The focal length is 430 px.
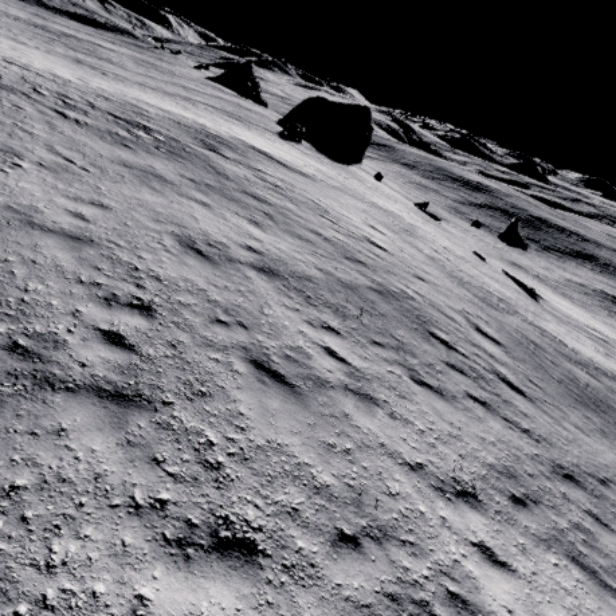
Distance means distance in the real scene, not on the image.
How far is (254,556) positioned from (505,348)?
13140 mm

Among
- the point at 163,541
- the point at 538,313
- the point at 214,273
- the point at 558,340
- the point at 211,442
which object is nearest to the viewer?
the point at 163,541

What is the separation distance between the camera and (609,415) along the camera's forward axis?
14.9 metres

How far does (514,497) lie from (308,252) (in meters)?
8.29

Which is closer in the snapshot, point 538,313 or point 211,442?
point 211,442

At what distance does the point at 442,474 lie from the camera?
264 inches

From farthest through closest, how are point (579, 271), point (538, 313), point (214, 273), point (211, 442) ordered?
point (579, 271), point (538, 313), point (214, 273), point (211, 442)

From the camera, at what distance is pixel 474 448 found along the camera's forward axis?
26.4 ft

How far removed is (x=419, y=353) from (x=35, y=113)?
556 inches

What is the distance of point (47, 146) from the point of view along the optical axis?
11.6 metres

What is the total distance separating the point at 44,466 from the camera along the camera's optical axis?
372 centimetres

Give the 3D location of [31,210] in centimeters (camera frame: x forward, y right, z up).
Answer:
(787, -528, 186)

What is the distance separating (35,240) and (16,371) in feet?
11.0

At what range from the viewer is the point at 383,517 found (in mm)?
5213

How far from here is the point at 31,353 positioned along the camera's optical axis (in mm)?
4840

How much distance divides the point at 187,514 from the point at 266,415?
2036mm

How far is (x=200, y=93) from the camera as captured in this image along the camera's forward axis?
2079 inches

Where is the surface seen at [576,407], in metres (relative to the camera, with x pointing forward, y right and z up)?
(13.94, 8.14, -3.13)

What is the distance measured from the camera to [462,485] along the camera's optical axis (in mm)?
6778

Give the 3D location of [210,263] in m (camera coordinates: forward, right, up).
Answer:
(9.23, -2.15, 0.93)

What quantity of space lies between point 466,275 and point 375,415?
16606 mm

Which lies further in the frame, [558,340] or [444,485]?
[558,340]

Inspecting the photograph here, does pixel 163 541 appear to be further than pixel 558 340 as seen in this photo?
No
